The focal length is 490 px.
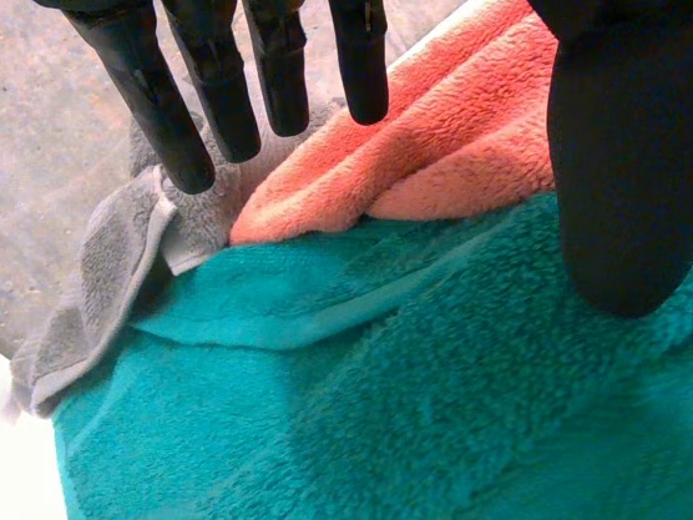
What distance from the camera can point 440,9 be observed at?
0.600 metres

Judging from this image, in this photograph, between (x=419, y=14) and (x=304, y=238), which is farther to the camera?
(x=419, y=14)

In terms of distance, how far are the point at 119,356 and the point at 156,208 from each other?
0.337 feet

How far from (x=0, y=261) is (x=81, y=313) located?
235mm

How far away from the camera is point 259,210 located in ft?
0.895

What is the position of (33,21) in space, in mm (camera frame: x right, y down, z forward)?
(-295, -225, 465)

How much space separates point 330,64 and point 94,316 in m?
0.389

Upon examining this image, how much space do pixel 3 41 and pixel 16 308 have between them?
0.868 feet

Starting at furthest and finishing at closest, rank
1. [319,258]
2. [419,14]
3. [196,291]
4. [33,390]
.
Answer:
1. [419,14]
2. [33,390]
3. [196,291]
4. [319,258]

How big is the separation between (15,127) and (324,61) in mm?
326

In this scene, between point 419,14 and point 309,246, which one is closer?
point 309,246

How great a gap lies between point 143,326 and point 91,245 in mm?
69

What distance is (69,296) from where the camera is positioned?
0.366 metres

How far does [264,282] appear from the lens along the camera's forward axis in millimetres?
258

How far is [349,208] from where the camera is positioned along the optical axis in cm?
21.8

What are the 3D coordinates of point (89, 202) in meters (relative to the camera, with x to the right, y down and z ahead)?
(-0.271, -0.061, 0.523)

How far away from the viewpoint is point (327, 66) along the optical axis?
57.1 centimetres

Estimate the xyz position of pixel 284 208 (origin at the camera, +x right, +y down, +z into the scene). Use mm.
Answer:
(-31, -26, 250)

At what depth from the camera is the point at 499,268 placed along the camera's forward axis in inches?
4.38

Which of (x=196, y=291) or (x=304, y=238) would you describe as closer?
(x=304, y=238)

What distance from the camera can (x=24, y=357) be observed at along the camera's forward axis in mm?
393

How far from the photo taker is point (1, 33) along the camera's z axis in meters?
0.460

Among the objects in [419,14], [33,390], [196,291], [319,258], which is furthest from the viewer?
[419,14]
